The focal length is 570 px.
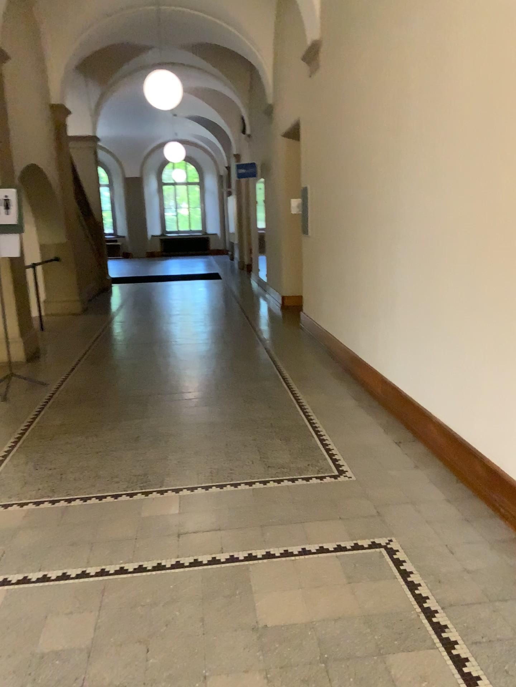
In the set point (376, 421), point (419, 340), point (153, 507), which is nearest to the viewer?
point (153, 507)

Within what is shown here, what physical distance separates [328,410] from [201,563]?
6.94ft

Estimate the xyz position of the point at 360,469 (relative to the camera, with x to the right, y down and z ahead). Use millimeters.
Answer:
(609, 789, 3373)

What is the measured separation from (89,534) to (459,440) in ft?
6.76

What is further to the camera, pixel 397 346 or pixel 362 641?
pixel 397 346

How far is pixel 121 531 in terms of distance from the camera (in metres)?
2.78

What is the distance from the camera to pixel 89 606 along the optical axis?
2.25 metres

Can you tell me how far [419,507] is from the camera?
2.90 m

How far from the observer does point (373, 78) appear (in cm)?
444

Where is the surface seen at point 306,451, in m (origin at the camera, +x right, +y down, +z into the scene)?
(0.32, 0.74, 3.68)

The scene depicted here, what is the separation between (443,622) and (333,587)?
1.42 feet

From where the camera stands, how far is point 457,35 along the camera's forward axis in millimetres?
3062

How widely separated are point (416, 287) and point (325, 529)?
5.89 ft

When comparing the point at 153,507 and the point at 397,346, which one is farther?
the point at 397,346

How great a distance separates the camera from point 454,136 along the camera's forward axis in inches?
124

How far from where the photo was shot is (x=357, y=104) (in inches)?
192

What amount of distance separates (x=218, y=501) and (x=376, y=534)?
33.5 inches

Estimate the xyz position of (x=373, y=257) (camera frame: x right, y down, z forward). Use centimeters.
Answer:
(95, -64, 467)

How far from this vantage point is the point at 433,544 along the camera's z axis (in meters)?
2.56

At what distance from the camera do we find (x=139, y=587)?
7.73ft

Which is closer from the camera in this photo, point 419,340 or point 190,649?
point 190,649

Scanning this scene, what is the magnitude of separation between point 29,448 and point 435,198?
10.1 feet

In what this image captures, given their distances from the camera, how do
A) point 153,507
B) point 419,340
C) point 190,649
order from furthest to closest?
1. point 419,340
2. point 153,507
3. point 190,649
